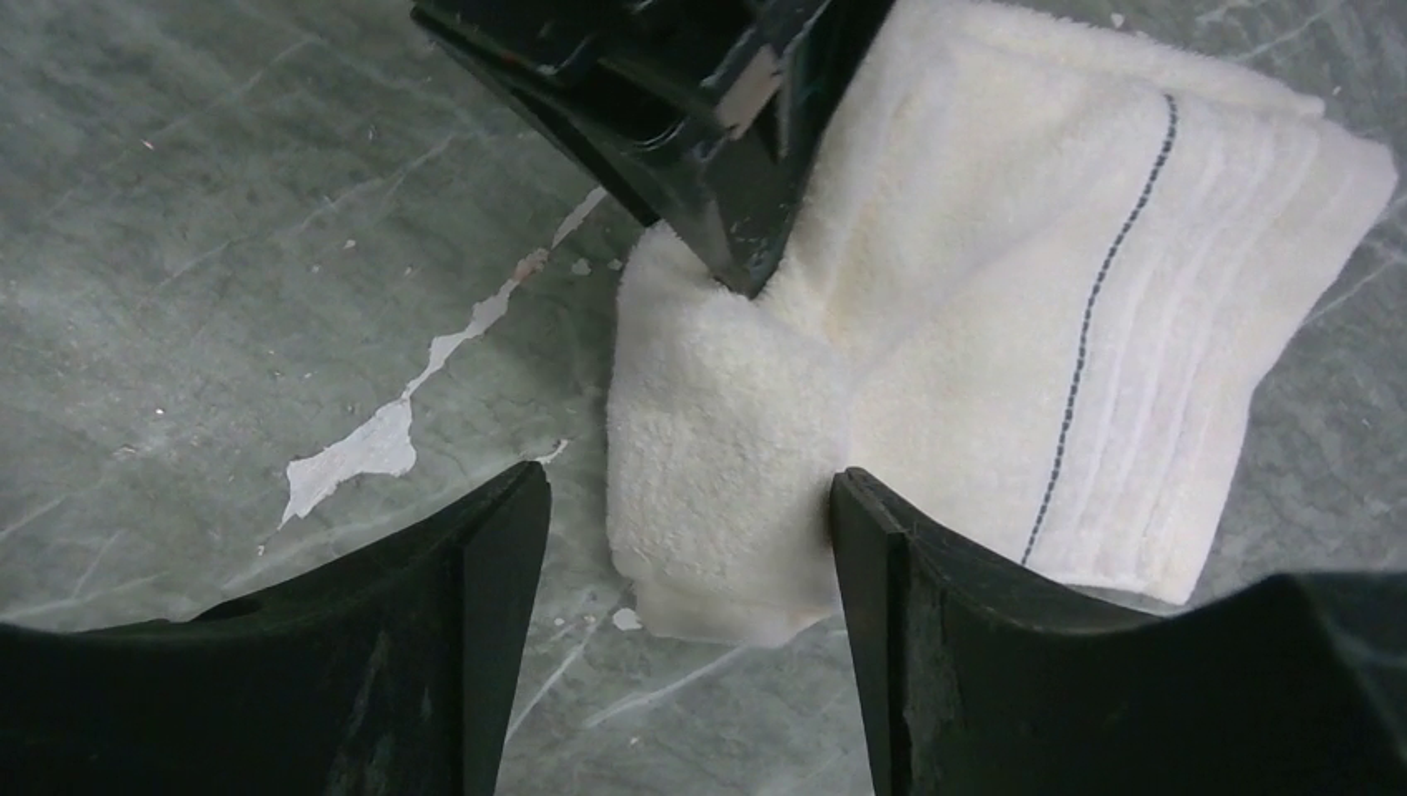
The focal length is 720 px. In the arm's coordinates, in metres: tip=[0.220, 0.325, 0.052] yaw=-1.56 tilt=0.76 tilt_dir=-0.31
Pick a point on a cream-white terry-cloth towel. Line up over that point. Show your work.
Cream-white terry-cloth towel: pixel (1092, 206)
Going straight down, the gripper lands at: (670, 464)
Gap right in the image ≈ 0.114 m
Gap up in the image ≈ 0.062 m
Image right, in the arm's axes = (cos(yaw), sin(yaw)) = (cos(-1.56), sin(-1.56)) = (0.011, -1.000)
Image up, in the arm's axes = (-sin(yaw), cos(yaw)) = (1.000, 0.011)
Move = gap right × image right + gap up × image up = 0.114 × (0.011, -1.000) + 0.062 × (1.000, 0.011) = (0.063, -0.113) m
Target = tip + move = (0.220, 0.325) + (0.063, -0.113) = (0.283, 0.212) m
Distance to move = √(0.063² + (-0.113)²) = 0.129 m
Lined up to begin with (within 0.02 m)? 0.129 ≥ 0.02, so no
